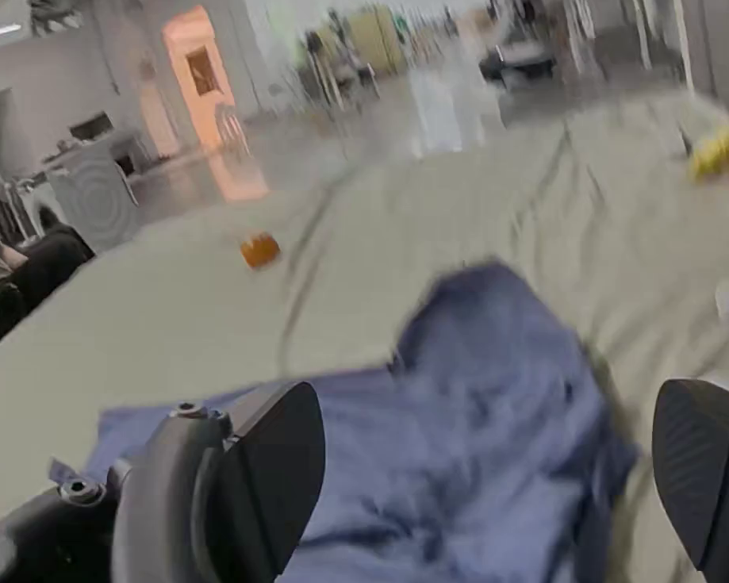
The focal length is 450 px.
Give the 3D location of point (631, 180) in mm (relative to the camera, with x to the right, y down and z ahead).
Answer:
(430, -170, 622)

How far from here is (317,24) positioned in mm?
6329

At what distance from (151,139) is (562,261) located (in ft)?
26.449

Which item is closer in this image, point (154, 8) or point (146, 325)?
point (146, 325)

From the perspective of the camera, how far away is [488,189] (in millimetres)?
799

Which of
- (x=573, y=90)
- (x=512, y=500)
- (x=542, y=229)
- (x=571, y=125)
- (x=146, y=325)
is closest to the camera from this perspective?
(x=512, y=500)

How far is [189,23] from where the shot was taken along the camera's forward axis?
6.460 meters

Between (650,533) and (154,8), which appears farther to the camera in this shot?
(154,8)

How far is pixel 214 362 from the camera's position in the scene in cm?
64.7

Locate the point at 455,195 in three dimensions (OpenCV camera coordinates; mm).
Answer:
(172, -182, 830)

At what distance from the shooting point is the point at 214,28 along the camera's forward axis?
6451 mm

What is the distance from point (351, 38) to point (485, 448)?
23.746 ft

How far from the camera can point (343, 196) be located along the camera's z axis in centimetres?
105.8

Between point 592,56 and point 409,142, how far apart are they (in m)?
2.256

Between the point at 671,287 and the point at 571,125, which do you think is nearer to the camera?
the point at 671,287

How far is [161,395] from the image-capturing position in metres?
0.621

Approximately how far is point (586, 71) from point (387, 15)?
3991 millimetres

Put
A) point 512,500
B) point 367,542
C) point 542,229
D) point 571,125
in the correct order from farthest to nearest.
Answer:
1. point 571,125
2. point 542,229
3. point 367,542
4. point 512,500

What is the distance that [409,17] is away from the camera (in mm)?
5983

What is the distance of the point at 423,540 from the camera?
1.084 ft

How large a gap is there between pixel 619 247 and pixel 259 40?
7410 millimetres

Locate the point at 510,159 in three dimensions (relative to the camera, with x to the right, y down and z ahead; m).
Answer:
(0.305, -0.277, 0.886)

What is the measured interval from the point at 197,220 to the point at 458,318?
1.075m
